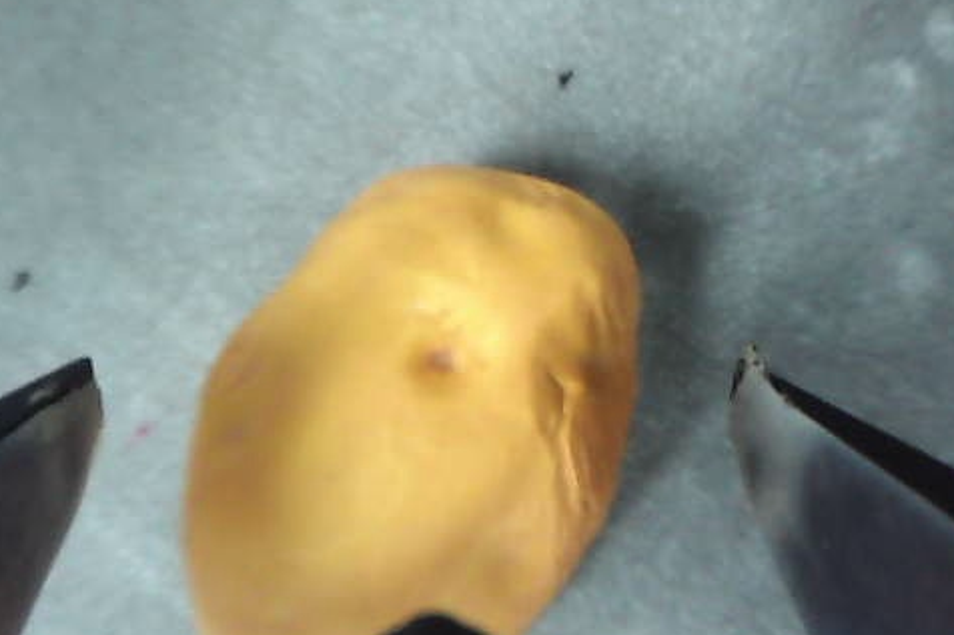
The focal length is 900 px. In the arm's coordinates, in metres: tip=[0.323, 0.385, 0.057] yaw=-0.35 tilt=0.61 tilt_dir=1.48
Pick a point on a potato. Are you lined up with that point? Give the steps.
Potato: at (409, 441)
Going straight down, the gripper lands at: (418, 383)
Error right in the picture ≈ 0.002 m
Error up in the picture ≈ -0.008 m
Picture right, in the arm's axes = (cos(yaw), sin(yaw)) = (cos(-0.35), sin(-0.35)) = (0.939, -0.343)
Picture up, in the arm's axes = (-sin(yaw), cos(yaw)) = (0.343, 0.939)
Move = error right * picture right + error up * picture up = 0.002 * (0.939, -0.343) + (-0.008) * (0.343, 0.939) = (-0.001, -0.008) m
Goal = tip + move = (0.323, 0.385) + (-0.001, -0.008) = (0.322, 0.377) m
Distance to move = sqrt((-0.001)^2 + (-0.008)^2) = 0.008 m
Lined up (within 0.02 m)? 0.008 < 0.02, so yes
